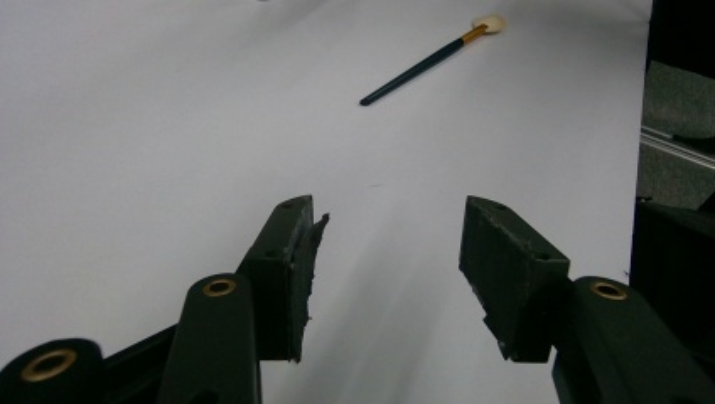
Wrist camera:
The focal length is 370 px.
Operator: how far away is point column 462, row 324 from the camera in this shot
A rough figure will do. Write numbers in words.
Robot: Sixteen centimetres.
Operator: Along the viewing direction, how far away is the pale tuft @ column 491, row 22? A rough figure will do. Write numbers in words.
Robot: Thirty centimetres.
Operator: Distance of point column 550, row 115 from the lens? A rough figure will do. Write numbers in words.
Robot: Twenty-five centimetres.
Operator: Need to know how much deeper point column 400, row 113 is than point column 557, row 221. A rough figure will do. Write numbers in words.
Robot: Four centimetres.
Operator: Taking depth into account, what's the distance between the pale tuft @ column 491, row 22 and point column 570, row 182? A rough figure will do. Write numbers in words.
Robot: Sixteen centimetres.
